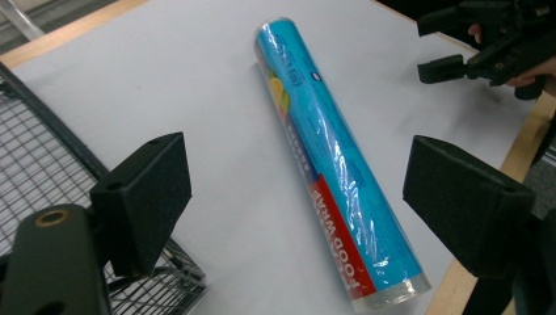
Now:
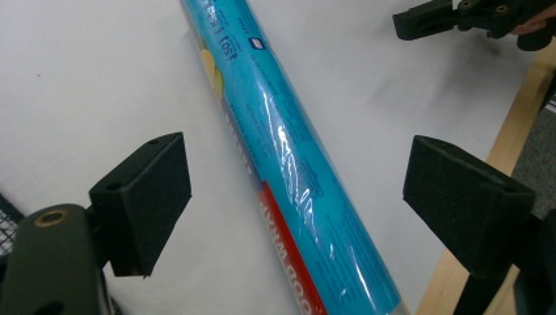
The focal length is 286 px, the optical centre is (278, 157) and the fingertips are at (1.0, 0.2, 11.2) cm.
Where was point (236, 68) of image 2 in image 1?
[300, 92]
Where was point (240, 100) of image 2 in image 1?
[303, 115]
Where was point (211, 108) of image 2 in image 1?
[271, 123]
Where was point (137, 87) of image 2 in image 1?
[212, 102]
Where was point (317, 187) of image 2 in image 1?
[361, 179]
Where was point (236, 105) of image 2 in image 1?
[299, 118]
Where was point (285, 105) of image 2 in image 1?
[337, 121]
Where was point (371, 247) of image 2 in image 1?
[399, 228]
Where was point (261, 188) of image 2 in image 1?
[316, 179]
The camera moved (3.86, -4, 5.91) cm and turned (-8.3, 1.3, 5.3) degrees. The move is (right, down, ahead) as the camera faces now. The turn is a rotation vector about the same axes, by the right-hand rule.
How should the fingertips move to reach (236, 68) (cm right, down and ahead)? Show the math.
Same point in image 1: (300, 92)
Lens distortion: small
Corrected for the turn = (300, 92) rotated by (8.3, -1.3, -5.3) degrees = (286, 45)
Shift in x = 286 - 236 = 50 px
Pixels from centre = 286 - 278 = 8 px
Depth = (focal length * move right - pixels from centre * move ahead) / shift = (286 * 3.86 - 8 * 5.91) / 50 = (1103.96 - 47.28) / 50 = 1056.68 / 50 = 21.1 cm
Right of the camera = (x - centre x) * depth / focal length = (236 - 278) * 21.1 / 286 = -3.1 cm
Down from the camera = (y - centre y) * depth / focal length = (68 - 157) * 21.1 / 286 = -6.6 cm
From the fingertips = (right, down, depth) - fingertips = (-3.1, -6.6, 21.1) - (1.0, 0.2, 11.2) = (-4.1, -6.8, 9.9) cm
If I closed now, would that point be between the fingertips? no
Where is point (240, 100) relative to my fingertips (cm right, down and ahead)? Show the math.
Same point in image 1: (303, 115)
Lens distortion: small
Corrected for the turn = (303, 115) rotated by (8.3, -1.3, -5.3) degrees = (291, 70)
Shift in x = 291 - 240 = 51 px
Pixels from centre = 291 - 278 = 13 px
Depth = (focal length * move right - pixels from centre * move ahead) / shift = (286 * 3.86 - 13 * 5.91) / 51 = (1103.96 - 76.83) / 51 = 1027.13 / 51 = 20.1 cm
Right of the camera = (x - centre x) * depth / focal length = (240 - 278) * 20.1 / 286 = -2.7 cm
Down from the camera = (y - centre y) * depth / focal length = (100 - 157) * 20.1 / 286 = -4.0 cm
From the fingertips = (right, down, depth) - fingertips = (-2.7, -4.0, 20.1) - (1.0, 0.2, 11.2) = (-3.7, -4.2, 8.9) cm
If I closed now, would that point be between the fingertips? no
